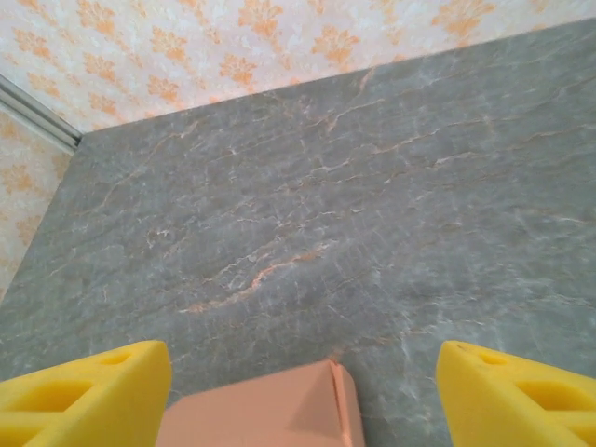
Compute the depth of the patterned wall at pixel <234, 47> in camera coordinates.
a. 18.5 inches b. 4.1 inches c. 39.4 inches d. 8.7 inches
a
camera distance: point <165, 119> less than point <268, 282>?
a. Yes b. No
b
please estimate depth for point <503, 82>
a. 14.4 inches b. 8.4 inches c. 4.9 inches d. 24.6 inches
a
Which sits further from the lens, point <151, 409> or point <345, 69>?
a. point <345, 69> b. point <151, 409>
a
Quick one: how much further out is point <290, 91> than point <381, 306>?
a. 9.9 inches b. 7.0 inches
b
